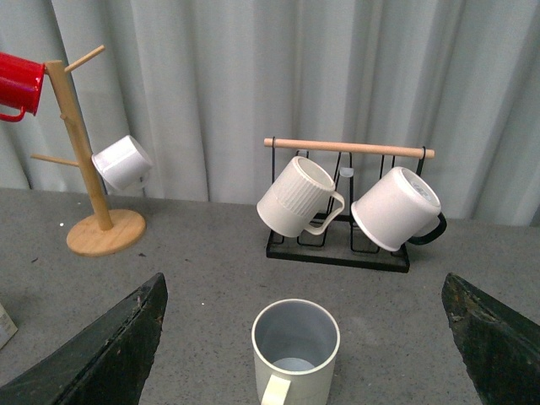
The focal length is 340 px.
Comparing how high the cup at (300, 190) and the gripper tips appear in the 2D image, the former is higher.
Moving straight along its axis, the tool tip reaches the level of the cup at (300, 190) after 34 cm.
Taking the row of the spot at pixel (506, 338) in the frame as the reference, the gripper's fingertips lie above it.
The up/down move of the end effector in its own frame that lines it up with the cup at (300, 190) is 14 cm down.
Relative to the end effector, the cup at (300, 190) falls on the right.
